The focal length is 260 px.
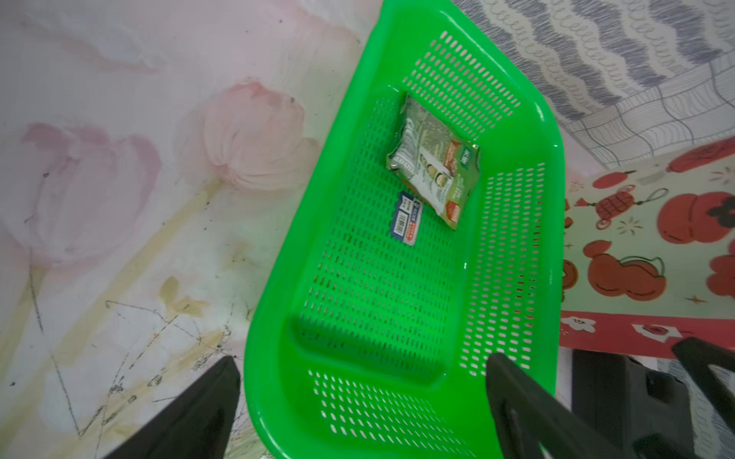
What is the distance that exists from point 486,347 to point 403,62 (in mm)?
308

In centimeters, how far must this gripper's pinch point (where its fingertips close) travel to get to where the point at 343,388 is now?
14.4

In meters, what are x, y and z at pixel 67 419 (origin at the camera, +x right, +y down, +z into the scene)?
(-0.189, 0.117, 0.164)

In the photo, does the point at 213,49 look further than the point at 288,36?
No

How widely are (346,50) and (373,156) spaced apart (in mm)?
128

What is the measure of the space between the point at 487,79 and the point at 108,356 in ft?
1.379

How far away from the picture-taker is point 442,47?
0.919 ft

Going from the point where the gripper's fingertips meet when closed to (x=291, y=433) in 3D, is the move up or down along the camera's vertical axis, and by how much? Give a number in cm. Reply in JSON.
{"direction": "down", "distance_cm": 5.1}

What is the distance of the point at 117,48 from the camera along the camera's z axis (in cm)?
20.9

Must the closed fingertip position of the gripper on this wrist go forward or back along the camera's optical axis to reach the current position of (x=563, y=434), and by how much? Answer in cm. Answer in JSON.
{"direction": "back", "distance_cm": 3.4}

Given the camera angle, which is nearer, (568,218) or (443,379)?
(443,379)

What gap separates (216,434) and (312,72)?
300 millimetres

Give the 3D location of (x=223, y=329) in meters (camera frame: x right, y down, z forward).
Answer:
(-0.113, 0.081, 0.209)

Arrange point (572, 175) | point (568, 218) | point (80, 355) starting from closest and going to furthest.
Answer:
point (80, 355) < point (568, 218) < point (572, 175)

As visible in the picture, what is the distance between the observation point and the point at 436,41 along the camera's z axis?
0.275 metres

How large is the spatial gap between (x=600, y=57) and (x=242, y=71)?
56.1 centimetres

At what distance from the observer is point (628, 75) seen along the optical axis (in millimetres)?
443

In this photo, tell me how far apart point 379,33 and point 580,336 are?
0.427 metres

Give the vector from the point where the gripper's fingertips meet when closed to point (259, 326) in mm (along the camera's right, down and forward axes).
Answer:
(-54, 0, 40)

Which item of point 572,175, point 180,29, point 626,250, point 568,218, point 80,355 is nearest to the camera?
point 80,355

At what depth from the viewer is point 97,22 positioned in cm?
20.5

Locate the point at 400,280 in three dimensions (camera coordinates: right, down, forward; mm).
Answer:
(42, 60, 288)

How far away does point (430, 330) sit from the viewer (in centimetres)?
29.4

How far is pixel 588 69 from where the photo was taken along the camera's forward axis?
1.483ft

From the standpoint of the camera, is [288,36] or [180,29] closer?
[180,29]

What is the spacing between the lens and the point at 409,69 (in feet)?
0.983

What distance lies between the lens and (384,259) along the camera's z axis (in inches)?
11.19
